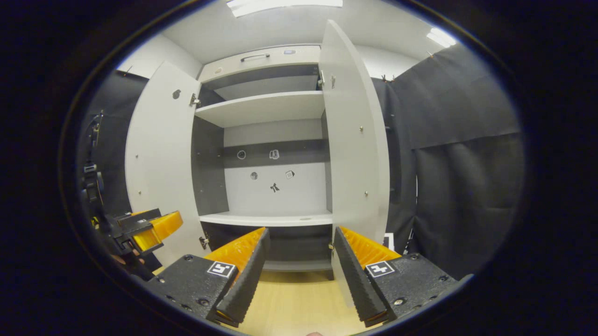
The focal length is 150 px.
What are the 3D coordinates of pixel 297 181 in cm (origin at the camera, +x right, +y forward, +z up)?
(-0.5, 29.7, -2.3)

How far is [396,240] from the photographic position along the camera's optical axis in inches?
14.60

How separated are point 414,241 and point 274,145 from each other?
57.1 centimetres

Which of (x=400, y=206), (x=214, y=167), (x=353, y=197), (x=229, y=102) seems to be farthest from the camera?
(x=400, y=206)

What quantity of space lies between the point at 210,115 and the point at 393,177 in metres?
0.466

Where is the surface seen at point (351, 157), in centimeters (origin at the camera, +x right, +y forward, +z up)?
(3.9, 11.0, 1.2)

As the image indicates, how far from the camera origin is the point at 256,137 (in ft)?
0.969

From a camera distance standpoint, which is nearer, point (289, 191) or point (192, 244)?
point (192, 244)

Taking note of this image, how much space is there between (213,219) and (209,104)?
23.0 cm

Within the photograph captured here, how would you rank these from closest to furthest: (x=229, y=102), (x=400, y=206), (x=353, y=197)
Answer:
(x=353, y=197) → (x=229, y=102) → (x=400, y=206)

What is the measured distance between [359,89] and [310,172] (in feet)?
0.749

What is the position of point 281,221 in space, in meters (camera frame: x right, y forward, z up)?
(-0.025, 0.193, -0.078)

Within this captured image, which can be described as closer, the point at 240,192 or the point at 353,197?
the point at 353,197

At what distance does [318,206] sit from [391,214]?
0.836 feet

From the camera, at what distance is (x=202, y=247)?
0.168 meters

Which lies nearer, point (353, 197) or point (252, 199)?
point (353, 197)

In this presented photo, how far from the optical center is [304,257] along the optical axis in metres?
0.221

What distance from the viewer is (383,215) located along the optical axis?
71 millimetres

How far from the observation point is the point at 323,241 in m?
0.235

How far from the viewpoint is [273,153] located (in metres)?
0.297

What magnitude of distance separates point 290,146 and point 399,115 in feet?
1.156

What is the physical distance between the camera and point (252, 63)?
0.171m

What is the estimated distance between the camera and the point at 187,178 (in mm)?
172
